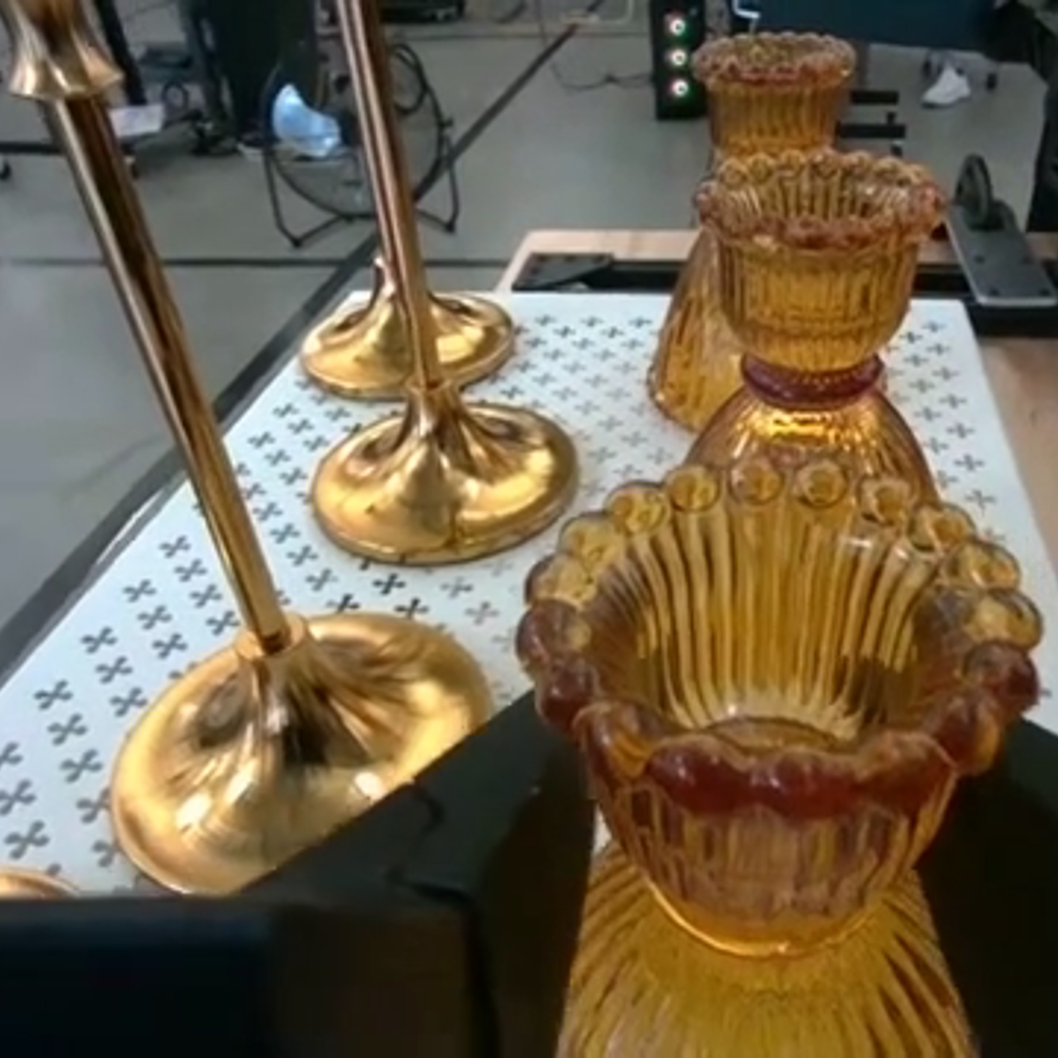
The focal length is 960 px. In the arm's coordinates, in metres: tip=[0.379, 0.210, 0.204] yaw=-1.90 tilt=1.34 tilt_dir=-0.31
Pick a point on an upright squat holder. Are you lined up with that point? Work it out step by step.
Upright squat holder: pixel (777, 692)
Where the gripper would land if it went straight down: (749, 705)
Offset right in the picture ≈ 0.003 m
Offset up in the picture ≈ -0.002 m
Picture right, in the arm's axes = (cos(yaw), sin(yaw)) = (cos(-1.90), sin(-1.90)) = (-0.323, -0.946)
Picture up, in the arm's axes = (-sin(yaw), cos(yaw)) = (0.946, -0.323)
Move = offset right · picture right + offset up · picture up = 0.003 · (-0.323, -0.946) + (-0.002) · (0.946, -0.323) = (-0.003, -0.002) m
Goal = tip + move = (0.379, 0.210) + (-0.003, -0.002) = (0.376, 0.208) m
Distance to move = √((-0.003)² + (-0.002)²) = 0.004 m
Lined up (within 0.02 m)? 0.004 < 0.02, so yes
